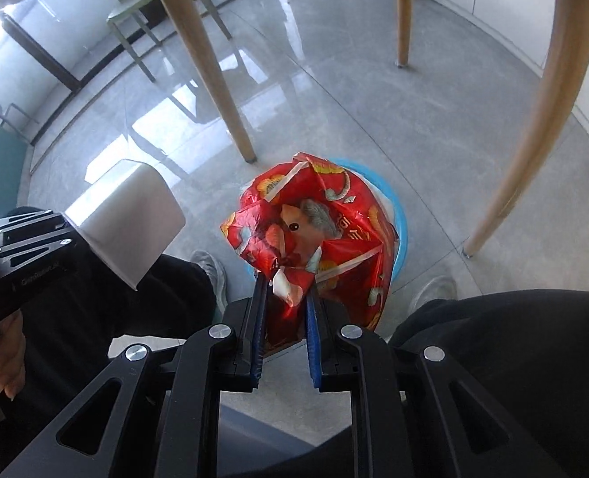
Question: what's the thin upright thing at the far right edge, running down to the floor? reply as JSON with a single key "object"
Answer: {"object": "wooden furniture leg"}

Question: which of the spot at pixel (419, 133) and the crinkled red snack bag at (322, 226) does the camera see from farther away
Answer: the spot at pixel (419, 133)

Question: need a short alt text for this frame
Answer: Gripper over a crumpled wrapper in a bin

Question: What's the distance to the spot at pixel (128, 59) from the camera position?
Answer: around 49.6 inches

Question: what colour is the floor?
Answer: glossy grey

